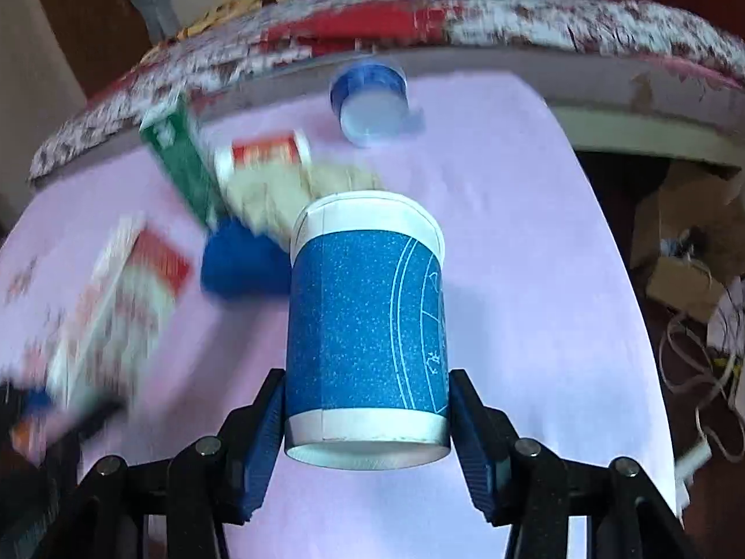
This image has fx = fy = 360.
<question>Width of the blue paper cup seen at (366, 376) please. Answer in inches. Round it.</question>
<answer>~2 in</answer>
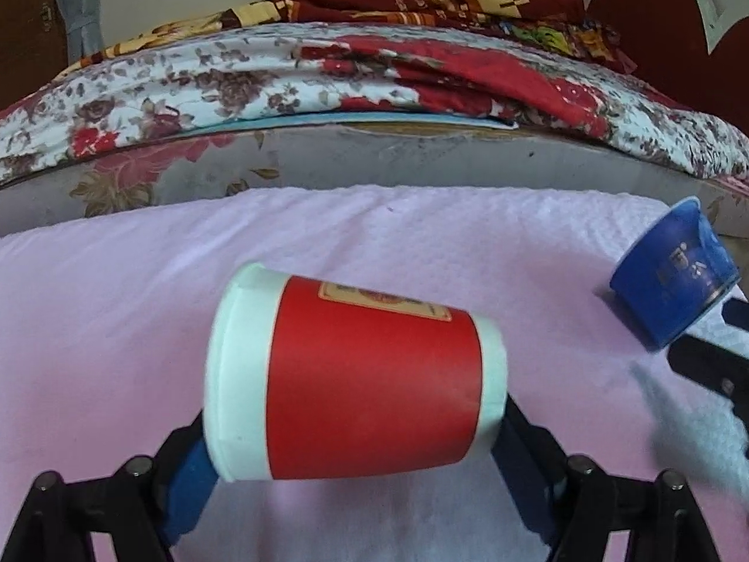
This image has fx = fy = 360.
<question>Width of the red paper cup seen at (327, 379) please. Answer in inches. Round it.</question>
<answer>~2 in</answer>
